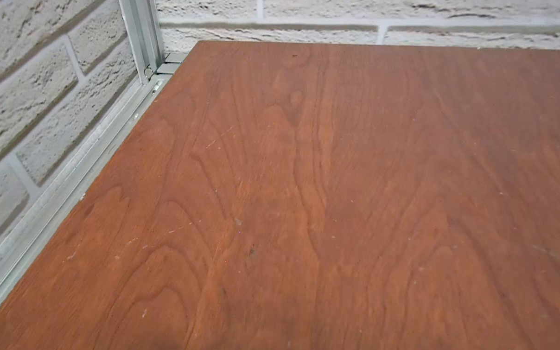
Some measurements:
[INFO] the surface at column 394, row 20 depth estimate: 0.41m
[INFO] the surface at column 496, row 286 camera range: 0.20m
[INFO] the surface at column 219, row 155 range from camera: 0.27m
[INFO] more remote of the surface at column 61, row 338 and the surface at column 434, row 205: the surface at column 434, row 205
